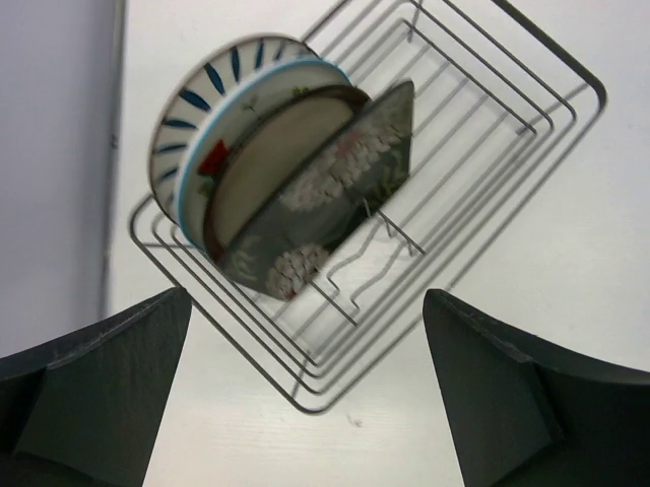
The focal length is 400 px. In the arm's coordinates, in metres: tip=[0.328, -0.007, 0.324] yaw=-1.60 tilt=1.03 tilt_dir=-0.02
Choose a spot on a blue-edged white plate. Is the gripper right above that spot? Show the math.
Blue-edged white plate: at (229, 66)
Where the gripper would land: (318, 303)
Offset right in the picture ~ -0.068 m
Offset up in the picture ~ 0.181 m
Picture right, in the arm's axes = (cos(yaw), sin(yaw)) = (cos(-1.60), sin(-1.60)) = (-0.029, -1.000)
Picture up, in the arm's axes = (-sin(yaw), cos(yaw)) = (1.000, -0.029)
Move = offset right * picture right + offset up * picture up = -0.068 * (-0.029, -1.000) + 0.181 * (1.000, -0.029) = (0.183, 0.063) m
Target = tip + move = (0.328, -0.007) + (0.183, 0.063) = (0.511, 0.056) m
Length of the move = sqrt(0.183**2 + 0.063**2) = 0.194 m
Lined up (within 0.02 m)? 0.194 >= 0.02, so no
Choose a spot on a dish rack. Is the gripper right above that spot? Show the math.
Dish rack: at (495, 126)
Where the gripper would land: (318, 303)
Offset right in the picture ~ 0.209 m
Offset up in the picture ~ 0.210 m
Picture right, in the arm's axes = (cos(yaw), sin(yaw)) = (cos(-1.60), sin(-1.60)) = (-0.029, -1.000)
Picture up, in the arm's axes = (-sin(yaw), cos(yaw)) = (1.000, -0.029)
Move = offset right * picture right + offset up * picture up = 0.209 * (-0.029, -1.000) + 0.210 * (1.000, -0.029) = (0.204, -0.215) m
Target = tip + move = (0.328, -0.007) + (0.204, -0.215) = (0.532, -0.222) m
Length of the move = sqrt(0.204**2 + (-0.215)**2) = 0.296 m
Lined up (within 0.02 m)? 0.296 >= 0.02, so no
